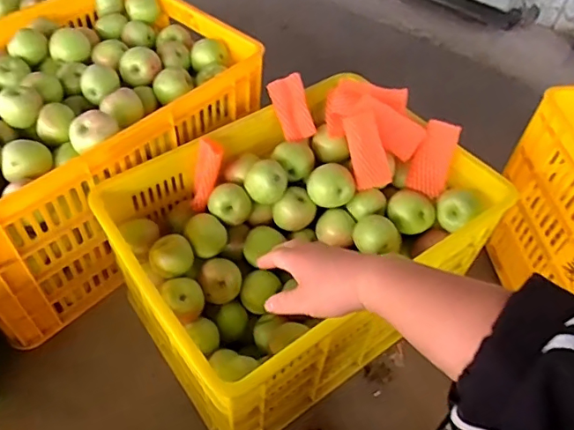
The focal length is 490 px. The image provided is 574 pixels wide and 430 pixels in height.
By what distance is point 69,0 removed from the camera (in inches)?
37.73

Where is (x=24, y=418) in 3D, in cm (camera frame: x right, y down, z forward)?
(-41.7, 32.3, 75.5)

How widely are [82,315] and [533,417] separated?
75.7cm

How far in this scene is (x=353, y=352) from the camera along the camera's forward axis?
2.700 ft

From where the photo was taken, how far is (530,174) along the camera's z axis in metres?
0.846

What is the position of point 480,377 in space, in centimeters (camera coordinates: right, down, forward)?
(13.3, 11.2, 34.8)

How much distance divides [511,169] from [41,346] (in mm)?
884

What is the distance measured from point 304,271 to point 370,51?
43.44 inches

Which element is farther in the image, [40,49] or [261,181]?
[40,49]

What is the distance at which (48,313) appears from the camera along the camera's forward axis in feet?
2.599

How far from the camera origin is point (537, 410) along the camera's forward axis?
1.026ft

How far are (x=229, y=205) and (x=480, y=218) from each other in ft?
1.241

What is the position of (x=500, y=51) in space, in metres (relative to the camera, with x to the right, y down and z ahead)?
(0.603, -0.464, 1.439)

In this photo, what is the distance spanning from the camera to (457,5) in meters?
1.417

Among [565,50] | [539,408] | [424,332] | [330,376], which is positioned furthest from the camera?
[565,50]

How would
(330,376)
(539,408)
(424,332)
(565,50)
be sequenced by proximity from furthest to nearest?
1. (565,50)
2. (330,376)
3. (424,332)
4. (539,408)

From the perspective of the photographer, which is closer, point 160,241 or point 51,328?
point 160,241

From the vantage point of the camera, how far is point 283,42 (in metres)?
1.451

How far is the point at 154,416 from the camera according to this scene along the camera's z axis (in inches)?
30.14

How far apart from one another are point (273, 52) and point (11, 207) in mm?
1017

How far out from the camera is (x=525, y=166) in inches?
33.64

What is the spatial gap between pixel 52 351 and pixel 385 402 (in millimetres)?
566

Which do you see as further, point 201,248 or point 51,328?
point 51,328
